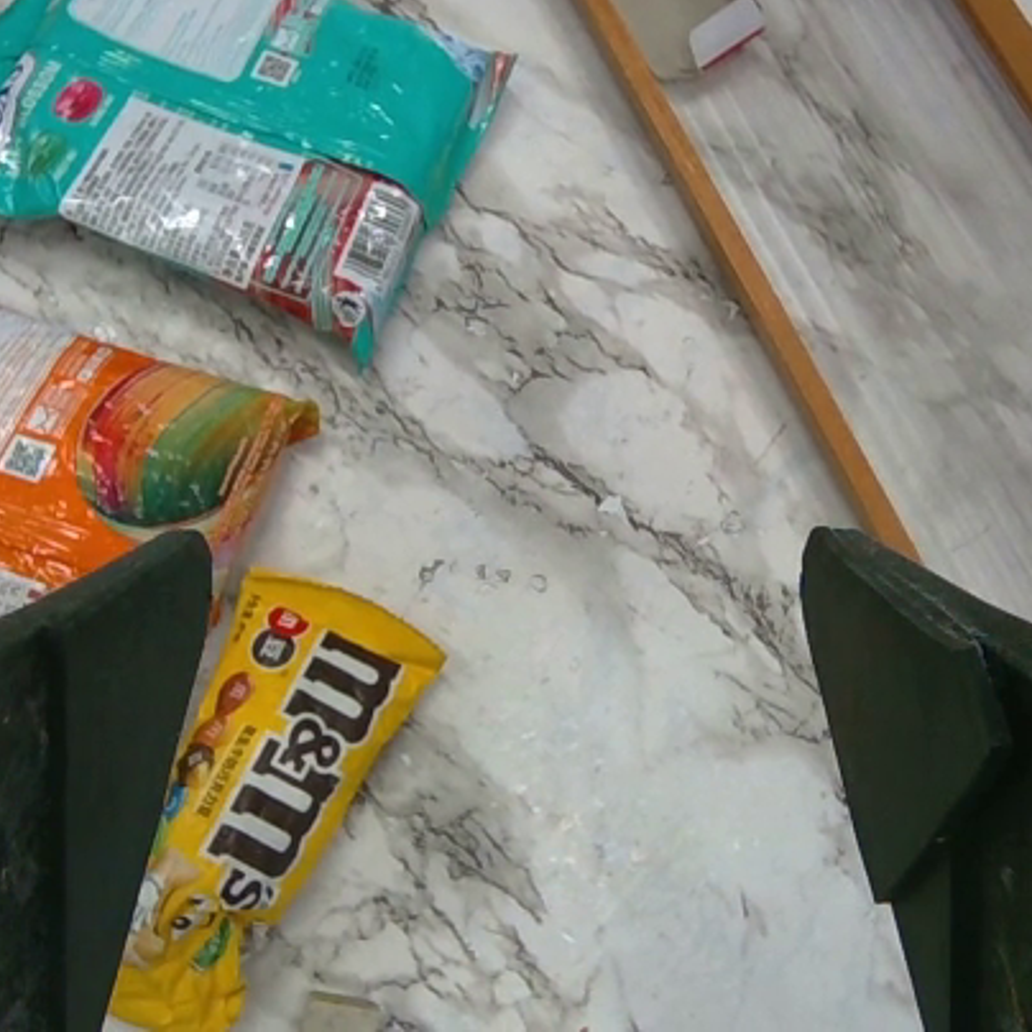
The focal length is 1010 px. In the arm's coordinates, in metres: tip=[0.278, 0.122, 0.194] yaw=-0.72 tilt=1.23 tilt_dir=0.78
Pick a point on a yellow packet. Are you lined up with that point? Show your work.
Yellow packet: at (279, 790)
Where the gripper would land, going straight down: (414, 667)
Offset right in the image ≈ -0.036 m
Offset up in the image ≈ -0.034 m
Image right, in the arm's axes = (cos(yaw), sin(yaw)) = (cos(-0.72), sin(-0.72)) = (0.752, -0.659)
Image up, in the arm's axes = (-sin(yaw), cos(yaw)) = (0.659, 0.752)
Move = offset right * image right + offset up * image up = -0.036 * (0.752, -0.659) + (-0.034) * (0.659, 0.752) = (-0.049, -0.002) m
Goal = tip + move = (0.278, 0.122) + (-0.049, -0.002) = (0.229, 0.120) m
Distance to move = sqrt((-0.049)^2 + (-0.002)^2) = 0.049 m
Lined up (within 0.02 m)? 0.049 >= 0.02, so no
